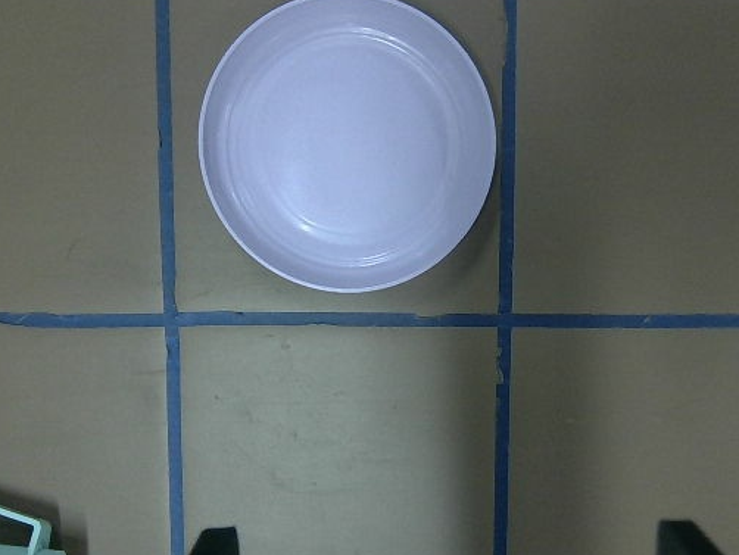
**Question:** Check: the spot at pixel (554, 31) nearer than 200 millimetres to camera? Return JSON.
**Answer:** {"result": false}

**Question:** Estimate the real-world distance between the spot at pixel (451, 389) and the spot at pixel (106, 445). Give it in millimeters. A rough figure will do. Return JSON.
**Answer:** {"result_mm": 260}

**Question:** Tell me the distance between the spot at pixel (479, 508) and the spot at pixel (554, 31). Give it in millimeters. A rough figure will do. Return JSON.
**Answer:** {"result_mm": 349}

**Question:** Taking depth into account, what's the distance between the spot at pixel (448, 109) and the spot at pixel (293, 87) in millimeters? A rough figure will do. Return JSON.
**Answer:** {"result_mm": 109}

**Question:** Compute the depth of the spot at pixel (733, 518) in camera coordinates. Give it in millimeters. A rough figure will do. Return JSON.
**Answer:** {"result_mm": 498}

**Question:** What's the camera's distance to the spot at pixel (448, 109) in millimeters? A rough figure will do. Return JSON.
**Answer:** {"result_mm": 475}

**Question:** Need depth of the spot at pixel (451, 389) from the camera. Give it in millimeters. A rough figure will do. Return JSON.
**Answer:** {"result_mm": 499}

